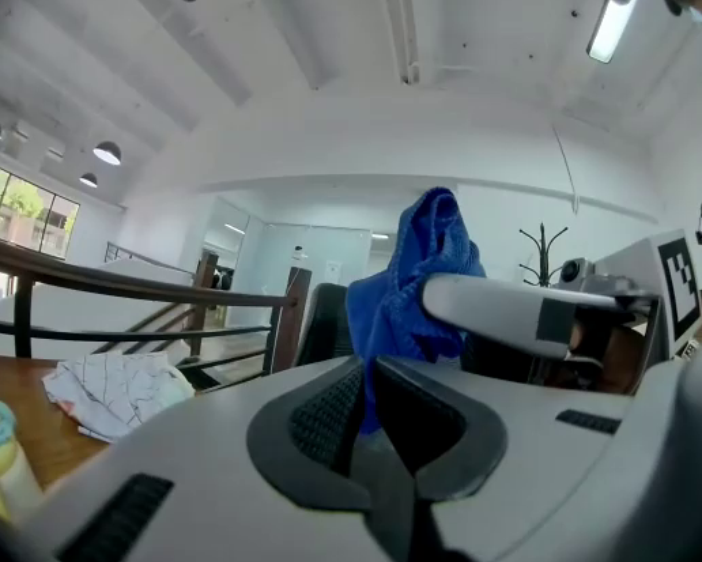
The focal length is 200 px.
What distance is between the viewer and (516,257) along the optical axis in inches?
47.51

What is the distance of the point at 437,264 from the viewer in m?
0.12

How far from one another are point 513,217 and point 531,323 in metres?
1.71

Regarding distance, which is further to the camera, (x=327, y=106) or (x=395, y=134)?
(x=327, y=106)

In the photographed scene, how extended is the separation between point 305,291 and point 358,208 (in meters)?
2.40

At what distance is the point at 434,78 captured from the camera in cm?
146.6

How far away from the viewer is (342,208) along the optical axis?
12.365 ft

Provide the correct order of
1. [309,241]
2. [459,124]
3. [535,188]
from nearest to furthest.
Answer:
[535,188], [459,124], [309,241]

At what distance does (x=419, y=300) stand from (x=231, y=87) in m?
3.99

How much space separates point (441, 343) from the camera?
0.11m

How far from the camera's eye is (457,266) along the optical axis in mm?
116

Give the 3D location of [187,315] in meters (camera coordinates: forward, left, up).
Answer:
(2.153, 1.967, -0.448)

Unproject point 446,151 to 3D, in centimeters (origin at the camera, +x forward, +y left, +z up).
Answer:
(140.9, -79.8, 107.8)

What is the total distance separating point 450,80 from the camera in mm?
1436

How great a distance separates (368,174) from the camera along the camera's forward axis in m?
1.62

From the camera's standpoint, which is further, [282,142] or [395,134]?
[282,142]

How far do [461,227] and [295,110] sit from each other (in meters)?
2.92

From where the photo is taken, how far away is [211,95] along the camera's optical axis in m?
2.17

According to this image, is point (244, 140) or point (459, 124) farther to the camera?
point (244, 140)

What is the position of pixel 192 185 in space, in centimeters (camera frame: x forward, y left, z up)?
(249.1, 241.0, 135.3)

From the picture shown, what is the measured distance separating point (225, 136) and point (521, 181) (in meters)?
3.81

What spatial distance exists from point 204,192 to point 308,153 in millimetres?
1960

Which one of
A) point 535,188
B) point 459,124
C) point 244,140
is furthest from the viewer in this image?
point 244,140
